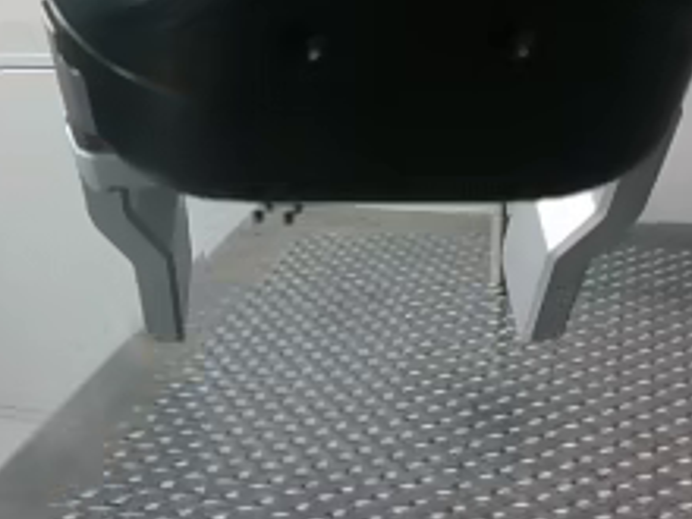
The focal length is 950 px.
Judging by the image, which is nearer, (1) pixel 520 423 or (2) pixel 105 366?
(1) pixel 520 423

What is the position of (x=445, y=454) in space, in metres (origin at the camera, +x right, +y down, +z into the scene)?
(0.056, 0.111, 0.547)

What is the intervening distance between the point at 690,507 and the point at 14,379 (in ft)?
5.013

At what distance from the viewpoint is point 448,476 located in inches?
20.81

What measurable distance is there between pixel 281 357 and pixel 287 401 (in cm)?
5.9

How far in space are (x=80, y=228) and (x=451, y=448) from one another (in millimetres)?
1170

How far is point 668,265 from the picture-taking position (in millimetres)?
769

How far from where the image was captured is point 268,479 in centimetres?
53.1

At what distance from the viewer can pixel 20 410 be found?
1811 millimetres

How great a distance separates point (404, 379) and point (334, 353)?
2.26 inches

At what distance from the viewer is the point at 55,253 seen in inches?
64.22

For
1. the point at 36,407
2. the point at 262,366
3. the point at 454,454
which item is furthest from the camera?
the point at 36,407

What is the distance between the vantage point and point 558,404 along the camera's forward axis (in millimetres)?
591

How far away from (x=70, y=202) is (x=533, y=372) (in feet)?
3.696

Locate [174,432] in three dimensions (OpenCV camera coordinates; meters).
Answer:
(-0.105, 0.106, 0.575)

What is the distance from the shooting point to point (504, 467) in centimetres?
53.5

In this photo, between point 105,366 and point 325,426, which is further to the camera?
point 105,366

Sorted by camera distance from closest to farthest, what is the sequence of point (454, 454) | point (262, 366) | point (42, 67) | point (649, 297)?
1. point (454, 454)
2. point (262, 366)
3. point (649, 297)
4. point (42, 67)

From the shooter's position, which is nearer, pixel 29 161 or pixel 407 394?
pixel 407 394

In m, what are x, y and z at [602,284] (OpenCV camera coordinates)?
(0.194, 0.019, 0.742)

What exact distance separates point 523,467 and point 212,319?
0.275 metres

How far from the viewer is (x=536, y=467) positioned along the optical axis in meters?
0.534

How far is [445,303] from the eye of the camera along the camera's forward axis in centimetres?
72.3
